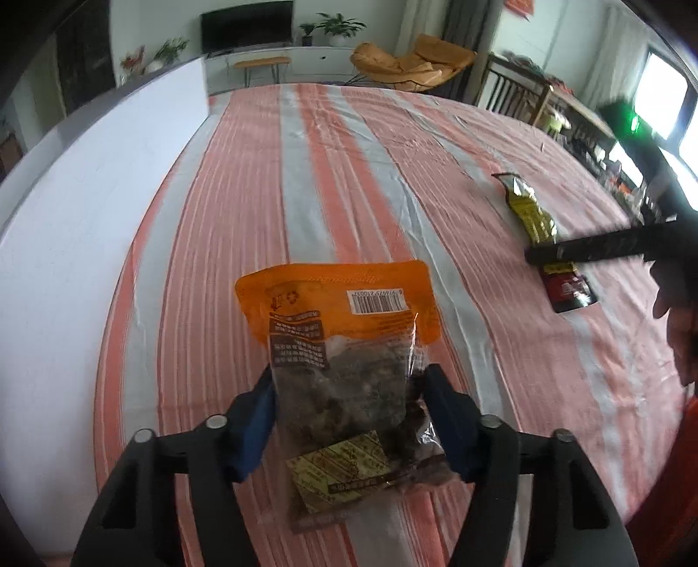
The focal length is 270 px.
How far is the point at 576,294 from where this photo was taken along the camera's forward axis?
15.3 cm

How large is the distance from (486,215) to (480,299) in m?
0.092

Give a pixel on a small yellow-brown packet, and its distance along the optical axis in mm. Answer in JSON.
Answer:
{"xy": [345, 476], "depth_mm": 85}

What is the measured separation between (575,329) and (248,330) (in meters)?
0.219

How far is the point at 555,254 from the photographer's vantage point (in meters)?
0.159

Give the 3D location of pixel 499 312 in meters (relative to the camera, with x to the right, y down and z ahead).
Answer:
(0.090, 0.009, 0.148)

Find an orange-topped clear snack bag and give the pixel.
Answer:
(340, 332)

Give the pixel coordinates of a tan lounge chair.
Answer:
(410,66)

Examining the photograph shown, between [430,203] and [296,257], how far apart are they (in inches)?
4.55

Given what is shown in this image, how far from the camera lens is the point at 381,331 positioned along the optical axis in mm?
106

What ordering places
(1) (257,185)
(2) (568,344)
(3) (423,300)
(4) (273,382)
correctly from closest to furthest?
(4) (273,382), (3) (423,300), (2) (568,344), (1) (257,185)

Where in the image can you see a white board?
[87,218]

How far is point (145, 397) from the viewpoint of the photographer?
97 millimetres

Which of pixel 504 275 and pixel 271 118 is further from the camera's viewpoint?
pixel 271 118

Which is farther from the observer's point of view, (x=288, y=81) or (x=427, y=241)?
(x=288, y=81)

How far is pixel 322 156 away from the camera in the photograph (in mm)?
216

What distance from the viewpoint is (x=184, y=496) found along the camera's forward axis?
77 mm

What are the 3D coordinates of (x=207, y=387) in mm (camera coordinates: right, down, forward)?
(-68, 42, 107)

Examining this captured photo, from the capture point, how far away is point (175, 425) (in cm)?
9.4

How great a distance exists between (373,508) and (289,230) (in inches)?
6.28

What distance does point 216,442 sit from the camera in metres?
0.062
